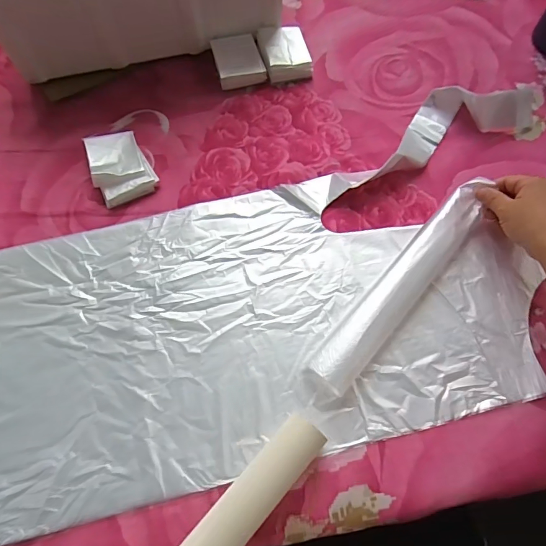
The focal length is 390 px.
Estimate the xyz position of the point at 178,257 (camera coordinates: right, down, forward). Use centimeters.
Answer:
(-11.2, -1.8, 46.1)

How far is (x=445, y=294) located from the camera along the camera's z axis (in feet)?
1.414

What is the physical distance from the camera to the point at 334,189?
19.16 inches

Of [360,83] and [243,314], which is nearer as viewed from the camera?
[243,314]

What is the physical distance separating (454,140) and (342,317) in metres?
0.293

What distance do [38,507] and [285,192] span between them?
415 millimetres

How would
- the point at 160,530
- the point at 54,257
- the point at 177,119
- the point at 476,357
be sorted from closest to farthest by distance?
the point at 160,530, the point at 476,357, the point at 54,257, the point at 177,119

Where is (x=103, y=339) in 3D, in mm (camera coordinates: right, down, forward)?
(-185, 72, 426)

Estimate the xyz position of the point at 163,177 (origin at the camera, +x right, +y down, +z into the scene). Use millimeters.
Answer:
(-142, -123, 503)

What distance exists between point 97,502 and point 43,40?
0.577 m

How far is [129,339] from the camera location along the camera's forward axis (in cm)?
42.3

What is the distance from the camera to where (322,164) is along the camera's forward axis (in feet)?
1.668

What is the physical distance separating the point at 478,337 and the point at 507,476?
130mm

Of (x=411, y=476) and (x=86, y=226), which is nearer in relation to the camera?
(x=411, y=476)

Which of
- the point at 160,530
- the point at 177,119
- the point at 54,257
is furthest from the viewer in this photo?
the point at 177,119

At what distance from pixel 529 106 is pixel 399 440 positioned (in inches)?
17.90

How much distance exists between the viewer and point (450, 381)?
0.394m

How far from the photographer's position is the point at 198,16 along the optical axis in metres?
0.551

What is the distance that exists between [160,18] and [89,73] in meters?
0.136

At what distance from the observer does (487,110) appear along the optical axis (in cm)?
50.5

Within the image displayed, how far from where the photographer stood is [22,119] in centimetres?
55.1

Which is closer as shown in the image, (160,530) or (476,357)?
(160,530)

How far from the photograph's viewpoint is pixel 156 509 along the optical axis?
0.361 meters
